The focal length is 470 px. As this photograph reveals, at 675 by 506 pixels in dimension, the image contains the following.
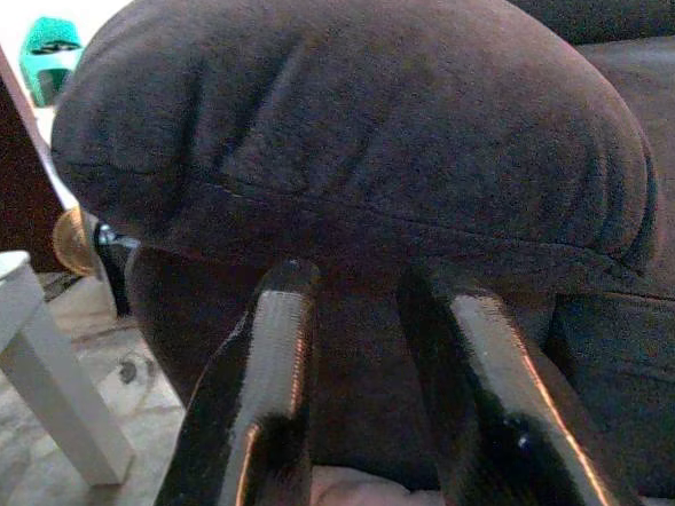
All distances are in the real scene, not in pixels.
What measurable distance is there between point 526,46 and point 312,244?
10.4 centimetres

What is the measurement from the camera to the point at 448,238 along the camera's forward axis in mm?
163

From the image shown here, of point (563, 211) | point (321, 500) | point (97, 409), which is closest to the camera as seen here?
point (563, 211)

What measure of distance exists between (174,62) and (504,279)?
0.142 m

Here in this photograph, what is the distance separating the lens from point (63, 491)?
0.635 m

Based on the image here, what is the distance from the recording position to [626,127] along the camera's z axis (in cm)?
17.2

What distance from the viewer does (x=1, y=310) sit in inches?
17.10

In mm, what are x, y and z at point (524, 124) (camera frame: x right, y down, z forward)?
(61, -43, 153)

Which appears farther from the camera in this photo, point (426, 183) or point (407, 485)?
point (407, 485)

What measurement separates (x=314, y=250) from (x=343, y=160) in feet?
0.122

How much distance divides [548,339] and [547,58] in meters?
0.158

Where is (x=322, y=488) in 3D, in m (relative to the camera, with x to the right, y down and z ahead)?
(-0.009, 0.147, 0.291)

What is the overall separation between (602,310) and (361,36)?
19.6cm

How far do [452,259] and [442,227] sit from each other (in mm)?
16

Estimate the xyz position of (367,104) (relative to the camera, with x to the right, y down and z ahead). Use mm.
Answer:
(9, -46, 142)

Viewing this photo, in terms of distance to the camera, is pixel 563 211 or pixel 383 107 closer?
pixel 383 107

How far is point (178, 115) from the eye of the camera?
14.2cm

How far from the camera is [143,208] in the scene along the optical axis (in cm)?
15.9

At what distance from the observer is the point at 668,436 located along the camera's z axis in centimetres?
27.0

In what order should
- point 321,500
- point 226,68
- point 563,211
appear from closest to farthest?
point 226,68 → point 563,211 → point 321,500

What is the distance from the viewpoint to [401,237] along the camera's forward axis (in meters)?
0.162

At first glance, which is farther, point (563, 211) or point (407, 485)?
point (407, 485)

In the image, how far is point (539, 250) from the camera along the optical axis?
0.569 ft
